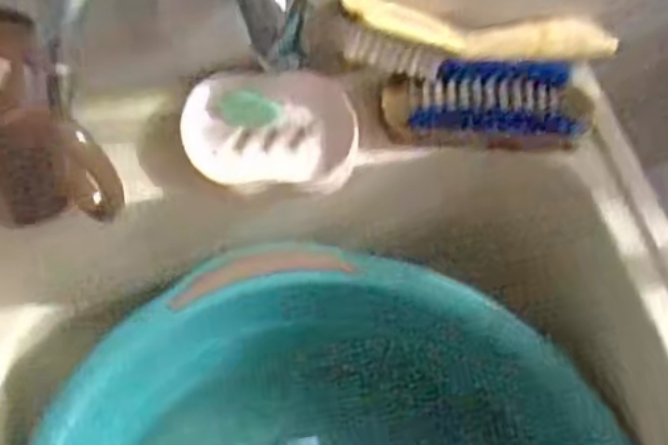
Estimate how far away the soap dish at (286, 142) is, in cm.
55.3
